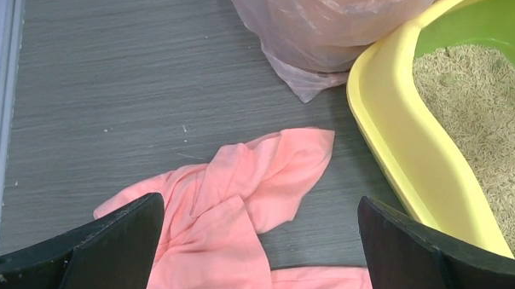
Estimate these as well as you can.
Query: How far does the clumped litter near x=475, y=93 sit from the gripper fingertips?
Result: approximately 412mm
